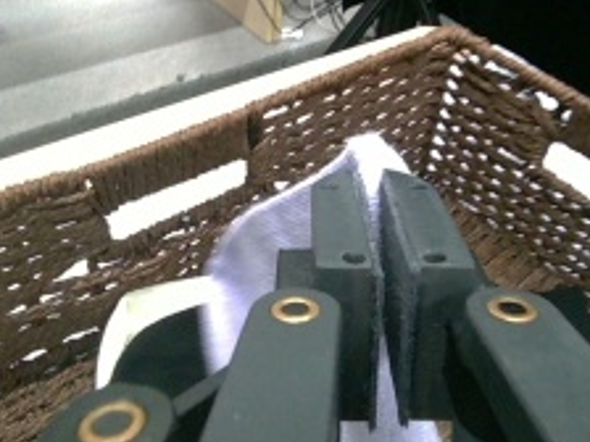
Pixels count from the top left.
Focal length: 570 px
### Depth to the point at column 209, row 61, please.
(A) 169.1 cm (B) 267.5 cm (C) 106.9 cm (D) 67.6 cm
A

### For this photo, is the point at column 151, row 372 or the point at column 377, row 122 closer to the camera?
(A) the point at column 151, row 372 (B) the point at column 377, row 122
A

### What's the spatial distance between the point at column 219, row 32 and the point at column 151, row 372?
(A) 37.1 cm (B) 169.7 cm (C) 17.3 cm (D) 79.3 cm
B

### So how far away from us is the point at column 514, row 132 in this picture?
(A) 187.4 cm (B) 105.3 cm (C) 33.3 cm (D) 59.2 cm
C

### Where along the depth axis is the point at column 586, row 14, counting from the camera?
(A) 231.6 cm (B) 773.3 cm (C) 423.2 cm (D) 126.8 cm
D

### At what distance from the camera does the point at column 504, row 277 appear?
(A) 17.1 cm (B) 34.9 cm
B

